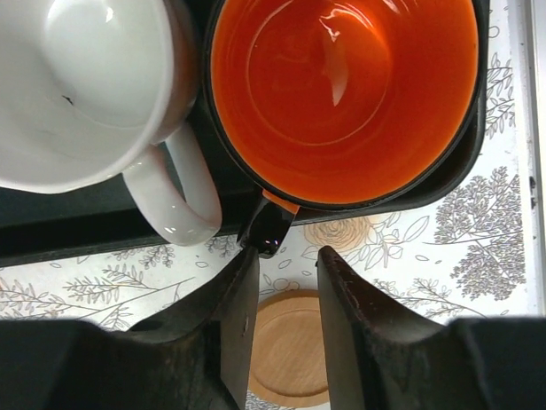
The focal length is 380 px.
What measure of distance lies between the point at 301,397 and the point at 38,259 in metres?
0.18

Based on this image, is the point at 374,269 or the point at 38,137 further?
the point at 374,269

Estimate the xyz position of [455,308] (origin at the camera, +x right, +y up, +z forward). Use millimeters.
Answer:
(120, -68, 247)

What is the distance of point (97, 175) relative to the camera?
0.12 metres

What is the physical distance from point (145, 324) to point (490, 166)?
0.21 metres

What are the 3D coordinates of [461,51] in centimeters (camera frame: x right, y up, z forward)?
(6.2, 5.1, 12.3)

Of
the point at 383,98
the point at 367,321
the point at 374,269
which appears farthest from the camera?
the point at 374,269

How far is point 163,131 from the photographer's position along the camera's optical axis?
0.13m

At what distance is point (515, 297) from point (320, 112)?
18.6 cm

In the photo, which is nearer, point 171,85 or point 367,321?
point 367,321

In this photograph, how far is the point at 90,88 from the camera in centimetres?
19.4

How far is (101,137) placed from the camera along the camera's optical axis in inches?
7.38

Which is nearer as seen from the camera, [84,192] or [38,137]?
[38,137]

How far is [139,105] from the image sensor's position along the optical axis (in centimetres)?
19.8

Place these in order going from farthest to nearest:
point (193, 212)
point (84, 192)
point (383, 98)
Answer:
point (84, 192) → point (383, 98) → point (193, 212)

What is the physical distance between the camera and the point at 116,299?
240 millimetres

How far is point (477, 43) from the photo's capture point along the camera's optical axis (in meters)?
0.12

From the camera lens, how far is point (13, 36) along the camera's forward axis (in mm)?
169

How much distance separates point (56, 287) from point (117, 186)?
0.08 m

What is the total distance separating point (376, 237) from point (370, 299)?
0.476 ft

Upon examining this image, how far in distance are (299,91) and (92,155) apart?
91mm

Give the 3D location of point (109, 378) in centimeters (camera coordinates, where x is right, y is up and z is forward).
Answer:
(-1.5, -1.6, 3.7)

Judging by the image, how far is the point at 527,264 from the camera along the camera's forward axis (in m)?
0.24
